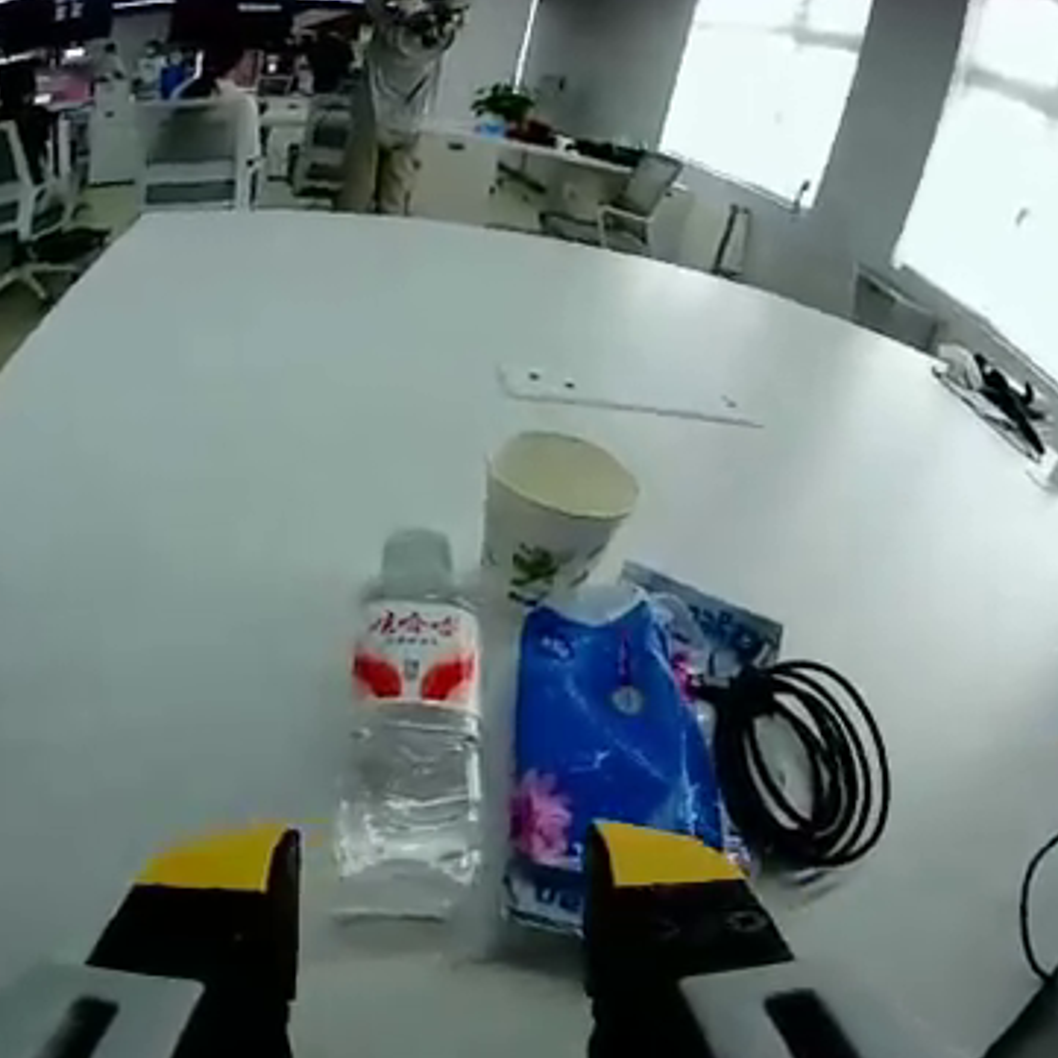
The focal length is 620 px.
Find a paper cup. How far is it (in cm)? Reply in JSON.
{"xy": [529, 514], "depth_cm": 26.9}
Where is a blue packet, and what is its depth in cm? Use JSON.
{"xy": [608, 740], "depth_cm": 23.6}
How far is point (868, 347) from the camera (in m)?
1.030
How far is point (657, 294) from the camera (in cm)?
83.8
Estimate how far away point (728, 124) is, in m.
3.004
